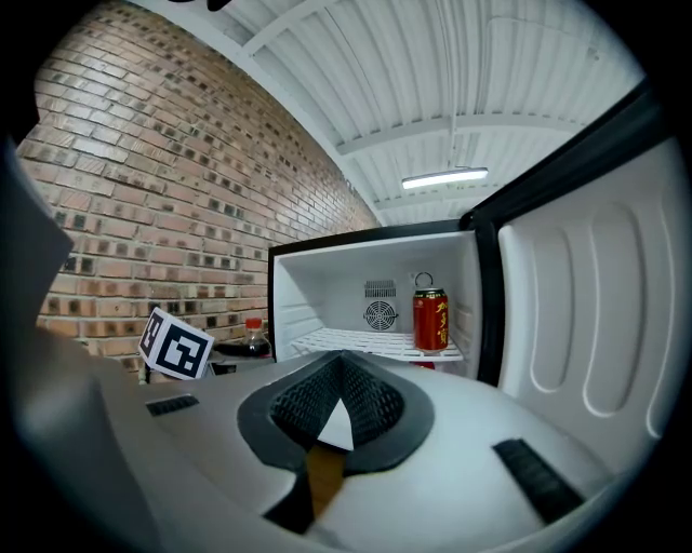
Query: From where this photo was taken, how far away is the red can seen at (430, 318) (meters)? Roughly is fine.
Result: roughly 0.26 m
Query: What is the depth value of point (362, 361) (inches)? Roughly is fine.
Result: roughly 4 in
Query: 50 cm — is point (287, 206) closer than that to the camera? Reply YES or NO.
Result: NO
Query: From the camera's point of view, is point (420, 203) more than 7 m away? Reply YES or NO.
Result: NO
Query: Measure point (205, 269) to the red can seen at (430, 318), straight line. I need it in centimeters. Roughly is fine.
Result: roughly 74 cm
